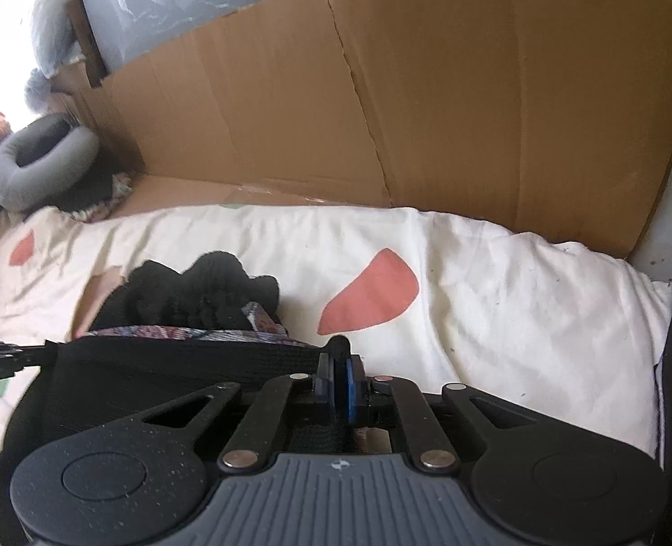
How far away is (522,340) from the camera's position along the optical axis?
170 millimetres

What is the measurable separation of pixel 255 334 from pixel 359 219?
151 mm

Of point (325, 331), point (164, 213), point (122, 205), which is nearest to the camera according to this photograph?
point (325, 331)

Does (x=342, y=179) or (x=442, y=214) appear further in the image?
(x=342, y=179)

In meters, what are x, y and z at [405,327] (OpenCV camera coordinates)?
(0.043, 0.034, 0.203)

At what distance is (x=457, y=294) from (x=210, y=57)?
33.7cm

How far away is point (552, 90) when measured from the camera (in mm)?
145

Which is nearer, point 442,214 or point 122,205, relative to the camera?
point 442,214

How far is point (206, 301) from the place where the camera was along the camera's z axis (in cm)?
18.9

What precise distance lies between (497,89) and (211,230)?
0.29 m

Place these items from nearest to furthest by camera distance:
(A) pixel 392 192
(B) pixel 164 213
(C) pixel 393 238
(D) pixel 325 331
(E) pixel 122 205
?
1. (D) pixel 325 331
2. (C) pixel 393 238
3. (A) pixel 392 192
4. (B) pixel 164 213
5. (E) pixel 122 205

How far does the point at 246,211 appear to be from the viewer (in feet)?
1.12

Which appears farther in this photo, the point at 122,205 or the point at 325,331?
the point at 122,205

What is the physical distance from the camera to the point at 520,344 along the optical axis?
170mm

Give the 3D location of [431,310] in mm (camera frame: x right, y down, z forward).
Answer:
(58, 23, 199)

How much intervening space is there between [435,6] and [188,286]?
8.83 inches

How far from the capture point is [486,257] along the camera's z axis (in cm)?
21.4

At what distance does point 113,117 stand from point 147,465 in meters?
0.67

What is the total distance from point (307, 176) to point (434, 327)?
8.61 inches

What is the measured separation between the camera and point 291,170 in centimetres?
34.8

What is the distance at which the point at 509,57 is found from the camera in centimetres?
14.4

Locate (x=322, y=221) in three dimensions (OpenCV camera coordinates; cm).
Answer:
(-1.2, -4.5, 29.3)

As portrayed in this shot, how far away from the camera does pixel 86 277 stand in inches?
12.55
